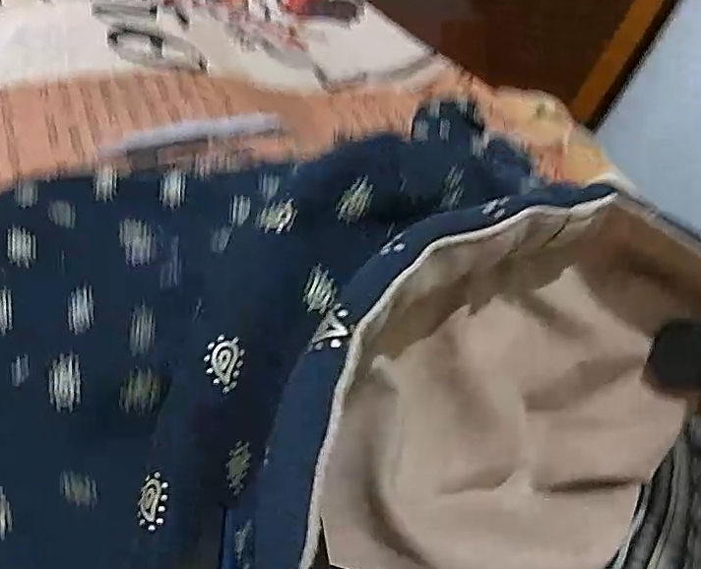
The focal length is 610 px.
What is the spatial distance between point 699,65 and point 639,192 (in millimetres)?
328

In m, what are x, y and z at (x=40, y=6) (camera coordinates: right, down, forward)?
(-0.197, -0.196, 0.338)

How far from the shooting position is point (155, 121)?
30.2 centimetres

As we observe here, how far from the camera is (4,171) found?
0.833ft

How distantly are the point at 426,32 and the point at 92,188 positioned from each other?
175.9 cm

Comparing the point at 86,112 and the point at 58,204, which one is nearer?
the point at 58,204

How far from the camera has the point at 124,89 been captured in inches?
12.16

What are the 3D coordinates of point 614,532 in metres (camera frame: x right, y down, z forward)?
(0.076, 0.065, 0.147)

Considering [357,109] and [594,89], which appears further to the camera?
[594,89]

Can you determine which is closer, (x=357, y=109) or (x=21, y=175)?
(x=21, y=175)

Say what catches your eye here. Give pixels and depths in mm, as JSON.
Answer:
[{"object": "large navy patterned garment", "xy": [31, 379], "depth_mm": 178}]

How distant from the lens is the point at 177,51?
0.348 meters

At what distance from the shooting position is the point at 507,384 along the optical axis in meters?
0.141

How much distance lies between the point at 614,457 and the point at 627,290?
45mm

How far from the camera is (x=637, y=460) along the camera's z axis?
150mm

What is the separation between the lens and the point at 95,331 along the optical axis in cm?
19.0

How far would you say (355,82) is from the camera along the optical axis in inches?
16.90

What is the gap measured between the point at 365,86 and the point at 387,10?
1553 mm
